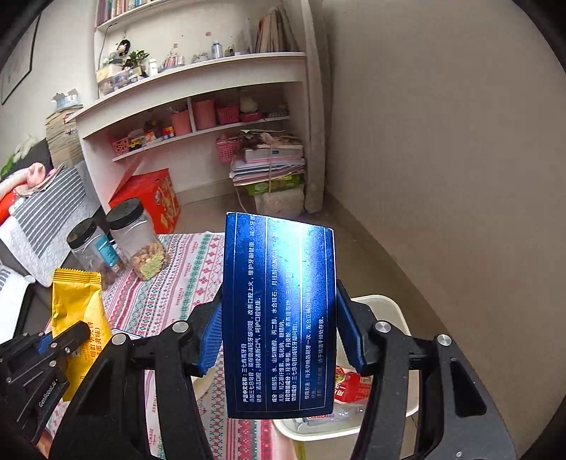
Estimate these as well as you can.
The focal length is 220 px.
Of pixel (311, 70) and pixel (376, 328), the one nearer the lens is pixel (376, 328).
The estimated depth of pixel (197, 171) from the camera is 119 centimetres.
In terms of distance to the camera, between pixel (108, 254) and pixel (241, 93) the larger belongs to pixel (241, 93).
Pixel (108, 254) lies at a distance from pixel (311, 70) of about 87 centimetres.
When pixel (415, 165) and pixel (151, 250) are compared by distance to the camera, the closer is pixel (151, 250).
